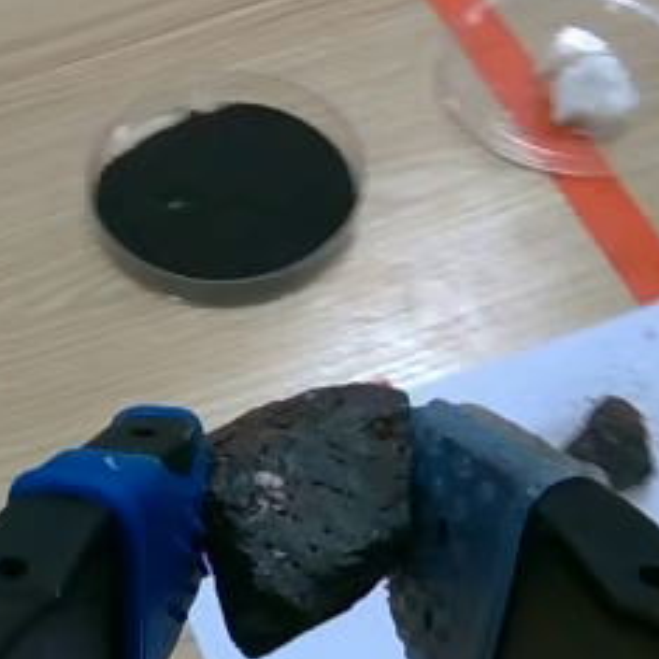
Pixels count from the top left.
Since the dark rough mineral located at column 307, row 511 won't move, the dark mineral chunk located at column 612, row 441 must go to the left in the image to meet it.
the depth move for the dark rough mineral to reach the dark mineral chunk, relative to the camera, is farther
